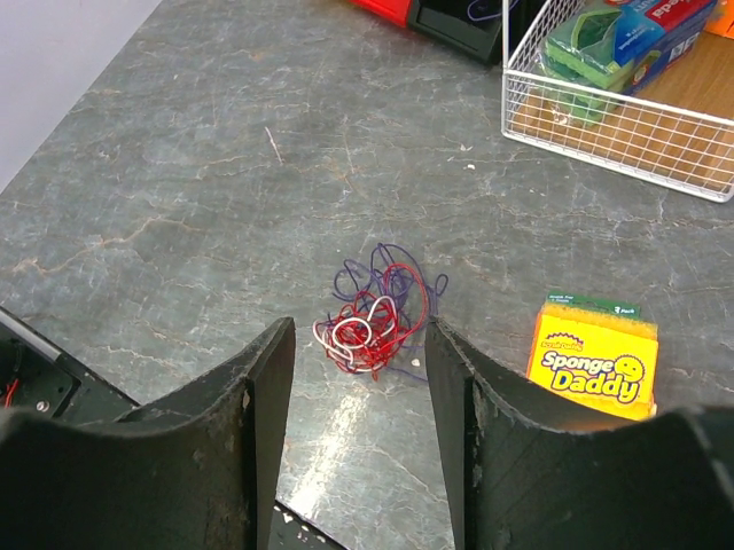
* **sponge in frame:** yep
